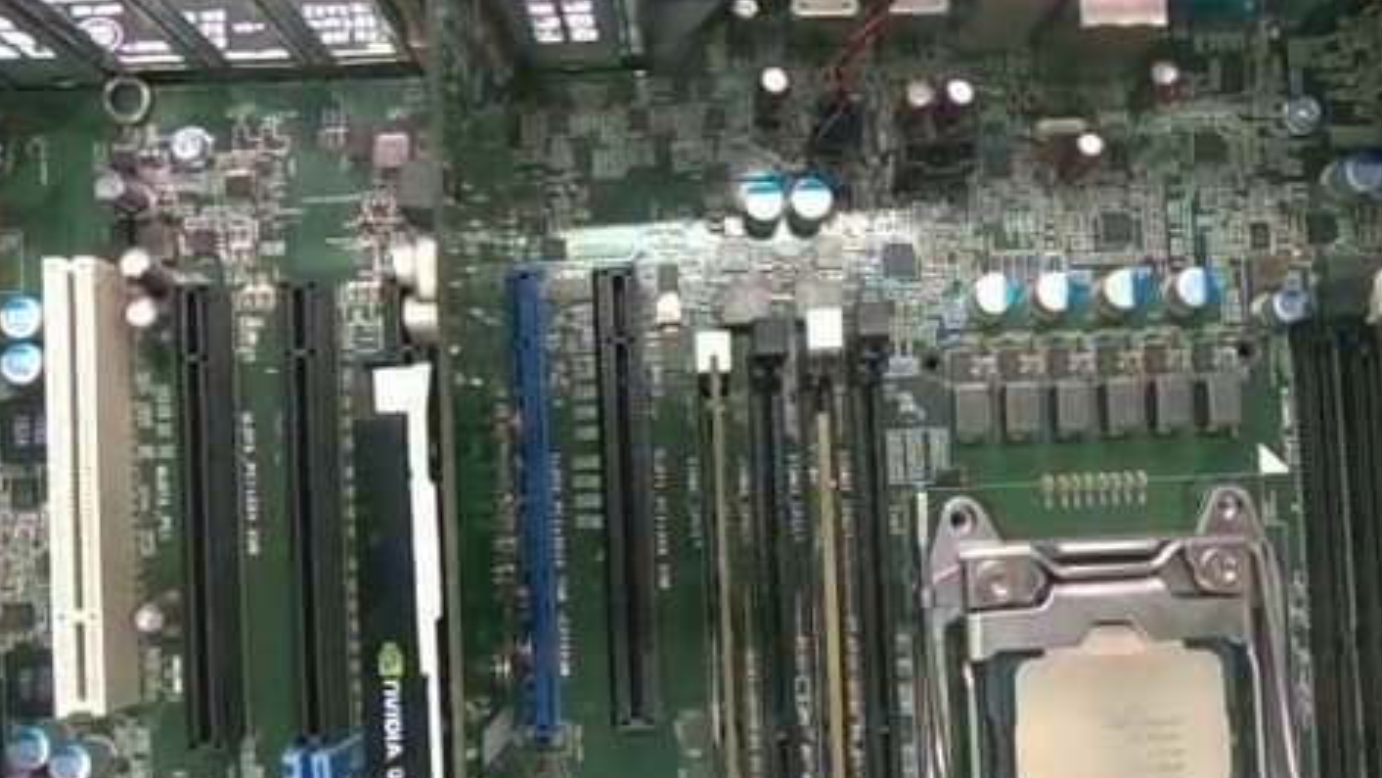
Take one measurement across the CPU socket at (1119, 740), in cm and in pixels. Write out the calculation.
True size: about 7.5 cm
Edge pixels: (929, 747), (1293, 735)
Size in the image = sqrt((1293 - 929)^2 + (747 - 735)^2) = 364 px
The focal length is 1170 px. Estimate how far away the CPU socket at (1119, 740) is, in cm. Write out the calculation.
Distance = focal length * true size / size in the image = 1170 * 7.5 / 364 = 24.1 cm
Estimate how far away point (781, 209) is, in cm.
23.6
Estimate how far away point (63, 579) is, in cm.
21.3
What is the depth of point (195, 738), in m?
0.22
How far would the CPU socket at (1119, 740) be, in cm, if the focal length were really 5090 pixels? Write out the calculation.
Distance = focal length * true size / size in the image = 5090 * 7.5 / 364 = 104.9 cm
